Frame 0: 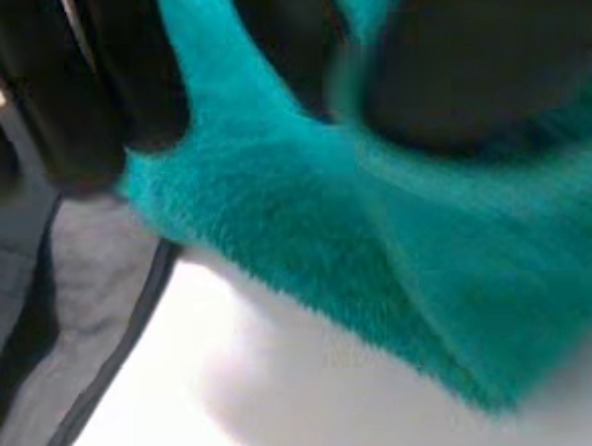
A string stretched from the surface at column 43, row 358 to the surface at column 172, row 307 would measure 0.057m.
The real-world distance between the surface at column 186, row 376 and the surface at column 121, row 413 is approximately 0.025m.
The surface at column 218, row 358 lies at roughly 0.205m from the camera.
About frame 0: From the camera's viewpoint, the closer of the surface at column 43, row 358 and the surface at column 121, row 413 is the surface at column 121, row 413.
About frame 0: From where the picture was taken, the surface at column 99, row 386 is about 0.234m away.
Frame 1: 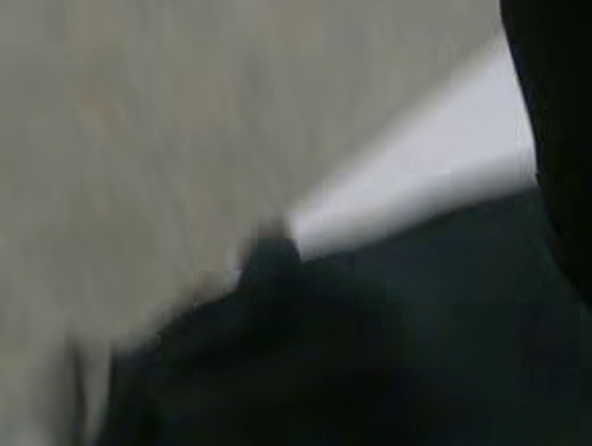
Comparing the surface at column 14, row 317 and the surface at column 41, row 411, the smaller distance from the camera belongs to the surface at column 41, row 411.
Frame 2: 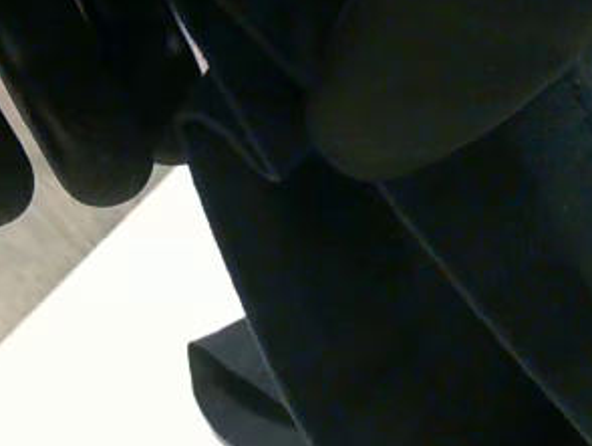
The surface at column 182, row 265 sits 0.687m from the camera.
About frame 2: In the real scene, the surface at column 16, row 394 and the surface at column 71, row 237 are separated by 0.211m, point to point.
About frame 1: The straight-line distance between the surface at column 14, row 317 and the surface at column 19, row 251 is 0.048m.
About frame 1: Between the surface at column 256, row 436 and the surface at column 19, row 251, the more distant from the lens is the surface at column 19, row 251.
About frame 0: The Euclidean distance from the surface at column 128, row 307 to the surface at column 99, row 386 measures 0.025m.
